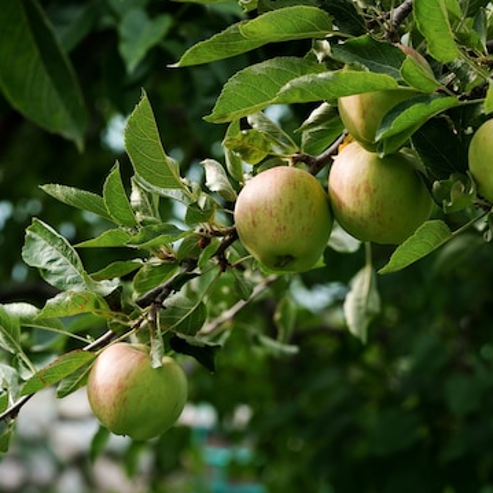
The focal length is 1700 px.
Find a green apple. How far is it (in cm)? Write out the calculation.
Location: (283, 219)
Endpoints: (271, 169), (297, 271)
Apparent size = √((297 - 271)² + (271 - 169)²) = 105 px
Real size ≈ 6.7 cm
Distance from the camera = focal length · real size / apparent size = 1700 · 6.7 / 105 = 108.5 cm
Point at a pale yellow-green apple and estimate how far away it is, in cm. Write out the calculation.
Location: (376, 195)
Endpoints: (333, 162), (418, 225)
Apparent size = √((418 - 333)² + (225 - 162)²) = 106 px
Real size ≈ 6.8 cm
Distance from the camera = focal length · real size / apparent size = 1700 · 6.8 / 106 = 109.1 cm
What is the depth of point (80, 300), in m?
1.095
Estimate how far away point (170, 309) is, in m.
1.155
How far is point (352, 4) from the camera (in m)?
1.083
